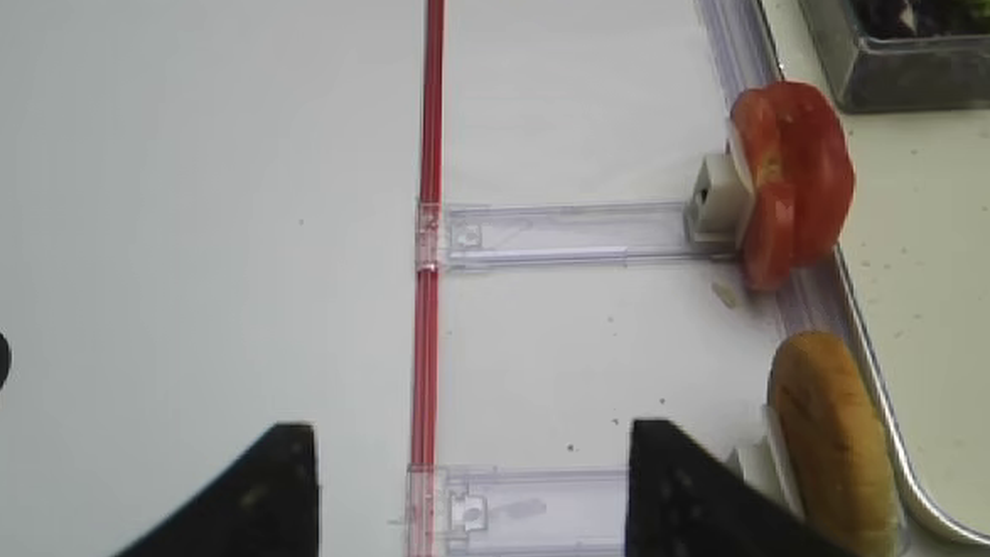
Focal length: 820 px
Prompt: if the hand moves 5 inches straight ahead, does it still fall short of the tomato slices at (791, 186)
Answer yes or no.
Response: Yes

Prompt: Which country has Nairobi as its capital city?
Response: Kenya

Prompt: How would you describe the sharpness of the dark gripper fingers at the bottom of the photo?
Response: Blurry and out of focus

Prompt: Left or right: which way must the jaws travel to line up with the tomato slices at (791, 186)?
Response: Right

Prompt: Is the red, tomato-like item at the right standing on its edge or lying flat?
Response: It is standing on its edge against a pale holder.

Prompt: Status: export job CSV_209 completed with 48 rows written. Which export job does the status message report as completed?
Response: The completed export job is CSV_209.

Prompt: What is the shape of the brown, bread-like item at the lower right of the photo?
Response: It is elongated with a rounded end.

